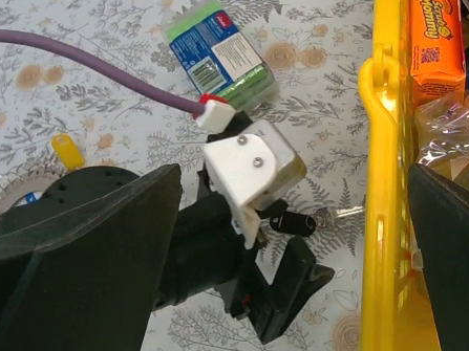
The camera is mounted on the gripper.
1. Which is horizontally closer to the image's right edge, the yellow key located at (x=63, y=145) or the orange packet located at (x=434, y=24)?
the orange packet
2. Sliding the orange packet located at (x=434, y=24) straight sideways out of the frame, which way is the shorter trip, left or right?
right
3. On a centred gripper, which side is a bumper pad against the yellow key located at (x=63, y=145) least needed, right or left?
right
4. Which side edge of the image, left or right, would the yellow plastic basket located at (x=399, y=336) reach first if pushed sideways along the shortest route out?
right
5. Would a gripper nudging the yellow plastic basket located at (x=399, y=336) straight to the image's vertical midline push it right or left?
left
